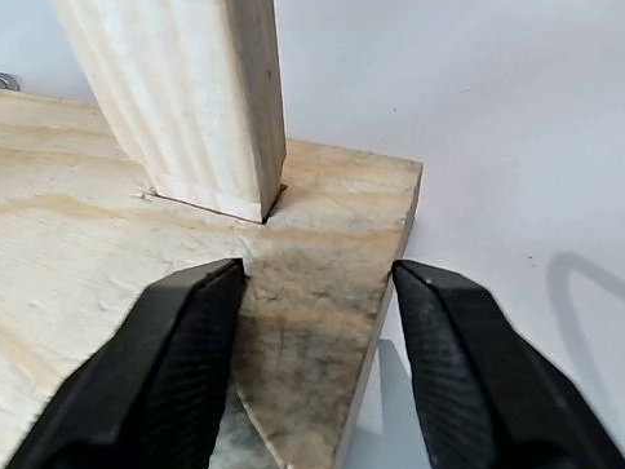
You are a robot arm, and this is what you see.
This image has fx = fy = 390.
The spot at pixel (x=388, y=244) vs the spot at pixel (x=464, y=368): how much deeper into the scene is the first? Answer: 0.046 metres
Would the spot at pixel (x=302, y=301) be more than 0.2 metres from the camera in this shot? Write 1 for yes and 0 for no. Answer: 0
What depth would a depth sensor at the camera report for the spot at pixel (x=262, y=32)? Answer: 0.090 metres
How far into the scene is the spot at pixel (x=31, y=304), counting from the camera? Answer: 0.105 metres
From where this photo was taken, how far away is the spot at pixel (x=18, y=423)? Answer: 0.089 metres
Tell me the distance from the camera to the spot at pixel (x=200, y=244). Answer: 0.111 metres
how far apart the spot at pixel (x=388, y=244) and the spot at pixel (x=262, y=32) Answer: 0.060 metres
Please compute the straight-line distance between the spot at pixel (x=31, y=304) and the spot at pixel (x=200, y=244). Answer: 0.047 metres
